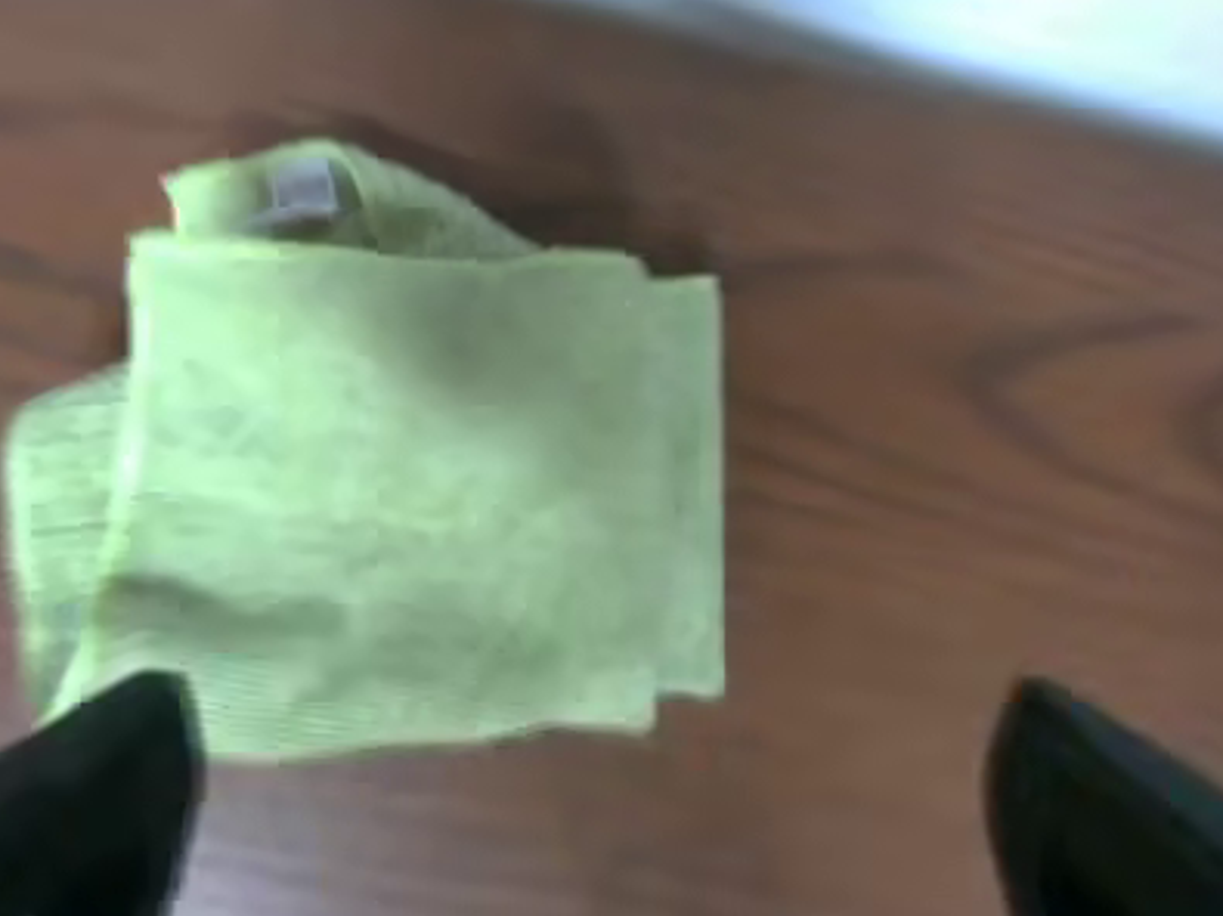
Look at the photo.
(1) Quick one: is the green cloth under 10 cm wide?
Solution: No.
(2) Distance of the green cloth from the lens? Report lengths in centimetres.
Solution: About 27 cm.
